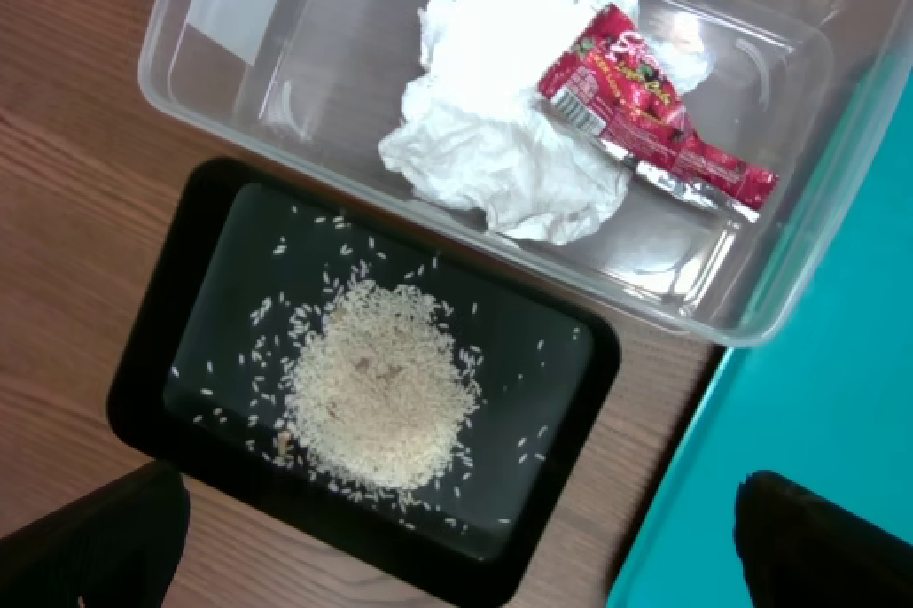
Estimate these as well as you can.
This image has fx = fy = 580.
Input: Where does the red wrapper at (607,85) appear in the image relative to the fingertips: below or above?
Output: above
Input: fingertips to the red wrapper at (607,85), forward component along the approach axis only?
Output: around 260 mm
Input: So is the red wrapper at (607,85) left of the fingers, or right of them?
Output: right
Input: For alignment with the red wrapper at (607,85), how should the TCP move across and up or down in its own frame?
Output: right: 77 mm and up: 35 mm
